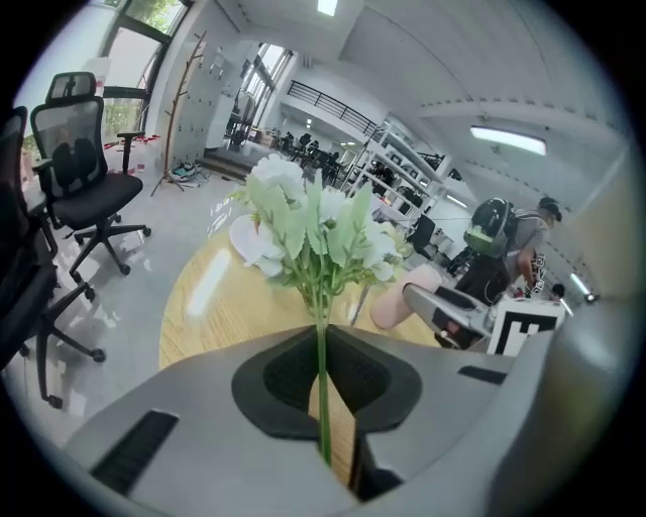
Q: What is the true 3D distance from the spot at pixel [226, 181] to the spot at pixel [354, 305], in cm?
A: 259.8cm
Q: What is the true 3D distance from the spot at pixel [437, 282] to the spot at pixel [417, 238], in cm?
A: 281.6cm
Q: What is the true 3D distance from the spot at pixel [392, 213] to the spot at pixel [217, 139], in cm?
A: 342.5cm
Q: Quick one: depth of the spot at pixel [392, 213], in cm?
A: 196.6cm
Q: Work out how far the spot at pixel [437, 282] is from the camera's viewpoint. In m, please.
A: 0.182m
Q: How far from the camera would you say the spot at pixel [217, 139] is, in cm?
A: 219.5cm
